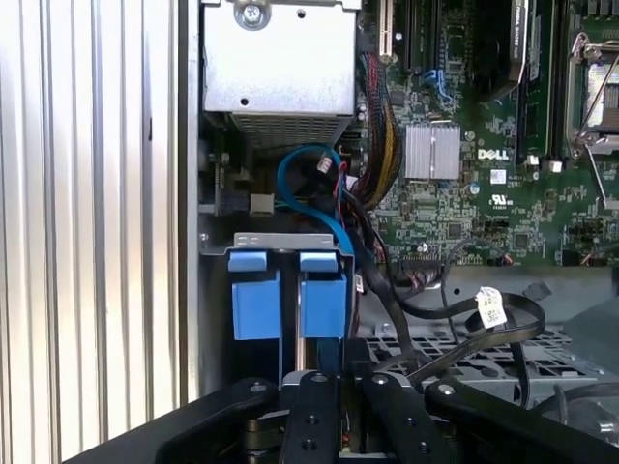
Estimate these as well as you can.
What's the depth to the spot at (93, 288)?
~322 mm
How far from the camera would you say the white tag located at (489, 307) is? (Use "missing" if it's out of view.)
~206 mm
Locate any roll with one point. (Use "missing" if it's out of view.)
missing
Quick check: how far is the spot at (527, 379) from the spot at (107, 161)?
~351 mm
